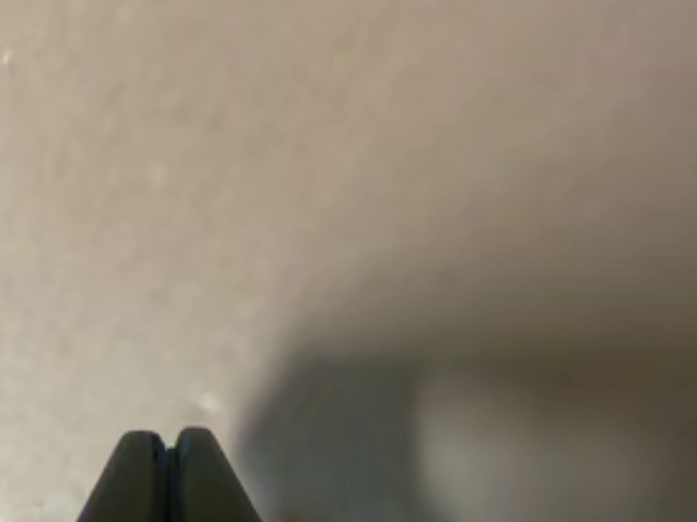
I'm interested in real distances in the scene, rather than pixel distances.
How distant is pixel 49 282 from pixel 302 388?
4.1 centimetres

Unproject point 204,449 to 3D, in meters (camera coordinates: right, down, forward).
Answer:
(-0.015, 0.020, 0.088)

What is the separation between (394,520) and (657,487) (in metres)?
0.03

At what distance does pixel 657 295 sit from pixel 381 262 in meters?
0.03

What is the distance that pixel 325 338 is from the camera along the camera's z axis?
0.12 metres

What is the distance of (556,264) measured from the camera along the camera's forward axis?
0.12 meters

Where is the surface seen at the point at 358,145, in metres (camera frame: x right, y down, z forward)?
(0.001, -0.017, 0.122)

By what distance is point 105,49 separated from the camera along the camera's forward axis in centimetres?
12.8

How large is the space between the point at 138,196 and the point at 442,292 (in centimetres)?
4.6

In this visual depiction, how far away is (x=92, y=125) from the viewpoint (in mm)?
124

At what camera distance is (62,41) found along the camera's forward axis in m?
0.13

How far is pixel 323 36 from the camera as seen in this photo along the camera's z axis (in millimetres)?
126

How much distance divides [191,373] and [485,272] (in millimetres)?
42

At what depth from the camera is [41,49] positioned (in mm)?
128

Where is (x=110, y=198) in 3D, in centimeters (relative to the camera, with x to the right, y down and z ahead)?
(-3.6, -0.9, 12.1)

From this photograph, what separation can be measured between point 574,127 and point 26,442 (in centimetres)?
8.9

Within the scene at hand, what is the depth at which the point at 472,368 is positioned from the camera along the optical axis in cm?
11.4

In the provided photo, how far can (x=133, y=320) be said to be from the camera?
0.382 ft
